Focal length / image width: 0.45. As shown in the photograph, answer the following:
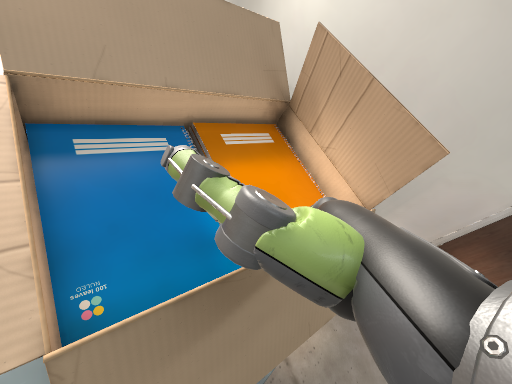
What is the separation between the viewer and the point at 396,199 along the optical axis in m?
2.32

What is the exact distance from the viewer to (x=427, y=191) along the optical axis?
2.13 metres

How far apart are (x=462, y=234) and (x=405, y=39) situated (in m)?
1.67

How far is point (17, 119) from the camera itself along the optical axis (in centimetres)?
25.7

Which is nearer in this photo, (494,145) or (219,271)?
(219,271)

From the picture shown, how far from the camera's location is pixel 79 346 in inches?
6.36

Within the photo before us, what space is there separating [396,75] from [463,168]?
3.020ft

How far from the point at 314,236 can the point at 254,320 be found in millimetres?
241

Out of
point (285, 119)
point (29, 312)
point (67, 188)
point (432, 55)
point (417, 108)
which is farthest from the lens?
point (417, 108)

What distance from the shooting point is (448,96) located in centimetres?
183.7

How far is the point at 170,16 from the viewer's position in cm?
37.6

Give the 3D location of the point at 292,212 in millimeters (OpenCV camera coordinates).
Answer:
(13, 7, 86)

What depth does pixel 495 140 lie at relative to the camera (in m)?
1.75

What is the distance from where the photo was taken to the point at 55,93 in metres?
0.30

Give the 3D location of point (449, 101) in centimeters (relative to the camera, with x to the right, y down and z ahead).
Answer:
(147.5, -69.0, 184.2)

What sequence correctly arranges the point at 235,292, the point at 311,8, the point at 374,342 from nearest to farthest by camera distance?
the point at 374,342, the point at 235,292, the point at 311,8

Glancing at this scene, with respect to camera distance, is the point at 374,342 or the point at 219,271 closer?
the point at 374,342

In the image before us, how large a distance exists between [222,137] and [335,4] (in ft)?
7.91

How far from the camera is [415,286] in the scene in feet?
0.20

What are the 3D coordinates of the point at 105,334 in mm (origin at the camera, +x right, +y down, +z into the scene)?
(-106, 101, 171)

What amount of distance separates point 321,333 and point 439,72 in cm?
205.2

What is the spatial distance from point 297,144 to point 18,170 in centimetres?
45.7

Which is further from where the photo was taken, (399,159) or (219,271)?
(399,159)
